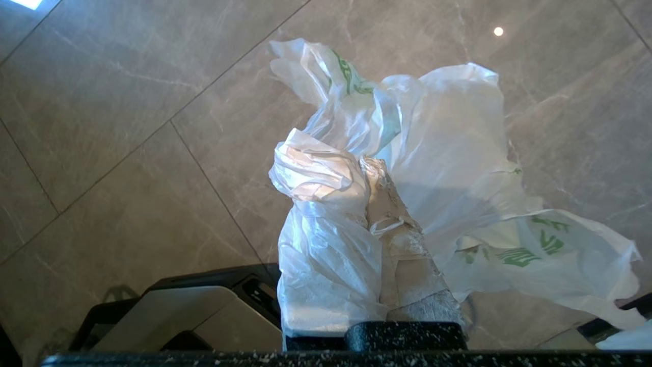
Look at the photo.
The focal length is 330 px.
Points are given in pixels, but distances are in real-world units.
[request] Can you measure the point at 234,159 to the point at 582,45?
[reply] 27.2 inches
[request] the depth at the point at 195,50?
[reply] 28.3 inches
[request] Along the viewing direction, how far away is the point at 319,32?
[reply] 26.0 inches
